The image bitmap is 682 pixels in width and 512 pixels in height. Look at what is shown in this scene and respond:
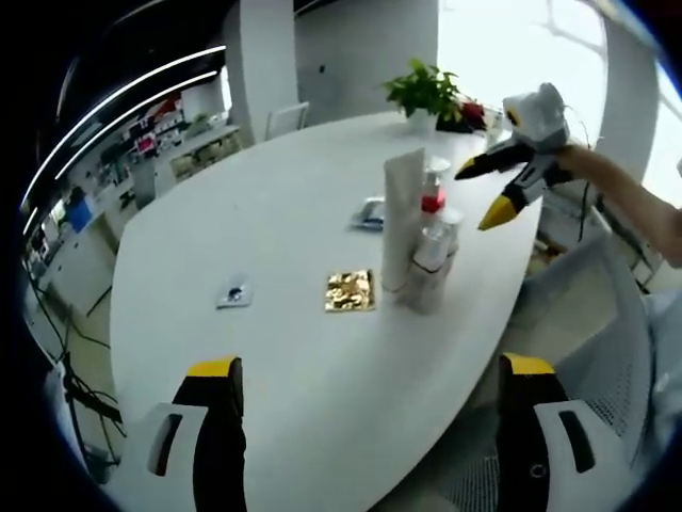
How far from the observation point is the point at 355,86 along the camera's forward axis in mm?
2097

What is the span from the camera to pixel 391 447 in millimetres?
163

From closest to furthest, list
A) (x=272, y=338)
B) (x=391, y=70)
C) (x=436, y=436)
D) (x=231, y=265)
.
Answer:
(x=436, y=436)
(x=272, y=338)
(x=231, y=265)
(x=391, y=70)

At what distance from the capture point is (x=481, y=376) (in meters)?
0.206

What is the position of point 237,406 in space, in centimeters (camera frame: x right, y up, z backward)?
(-5.0, -5.7, -6.6)

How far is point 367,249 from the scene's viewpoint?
1.161 ft

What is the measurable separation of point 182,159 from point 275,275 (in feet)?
13.888

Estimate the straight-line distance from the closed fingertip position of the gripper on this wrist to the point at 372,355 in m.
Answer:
0.123

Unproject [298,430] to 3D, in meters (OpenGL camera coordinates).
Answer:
(-0.065, -0.168, -0.175)

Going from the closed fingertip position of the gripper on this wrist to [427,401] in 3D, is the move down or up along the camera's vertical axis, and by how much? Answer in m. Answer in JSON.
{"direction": "down", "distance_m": 0.092}

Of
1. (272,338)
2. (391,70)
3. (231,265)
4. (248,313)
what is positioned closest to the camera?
(272,338)

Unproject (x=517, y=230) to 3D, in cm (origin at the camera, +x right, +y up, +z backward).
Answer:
(31.7, 6.6, -38.4)

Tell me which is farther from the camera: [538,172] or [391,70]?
[391,70]

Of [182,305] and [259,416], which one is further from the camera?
[182,305]

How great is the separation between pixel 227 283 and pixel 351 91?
2800 mm

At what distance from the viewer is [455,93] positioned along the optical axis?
746 millimetres

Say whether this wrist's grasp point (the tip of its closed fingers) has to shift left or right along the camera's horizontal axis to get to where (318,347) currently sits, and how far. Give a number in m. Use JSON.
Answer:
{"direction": "left", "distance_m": 0.049}

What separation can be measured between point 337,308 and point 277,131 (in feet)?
3.776

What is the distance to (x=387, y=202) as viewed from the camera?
0.173 meters

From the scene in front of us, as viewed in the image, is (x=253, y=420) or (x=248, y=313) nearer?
(x=253, y=420)

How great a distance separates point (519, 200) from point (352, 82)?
2826 millimetres

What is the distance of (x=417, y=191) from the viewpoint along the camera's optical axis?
0.615ft

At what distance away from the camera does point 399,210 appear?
7.00 inches

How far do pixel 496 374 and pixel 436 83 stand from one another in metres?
1.059

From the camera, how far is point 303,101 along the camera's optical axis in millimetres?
2552

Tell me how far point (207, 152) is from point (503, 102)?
13.773 feet

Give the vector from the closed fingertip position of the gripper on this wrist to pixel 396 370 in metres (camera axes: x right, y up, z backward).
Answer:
(0.039, -0.065, -0.097)
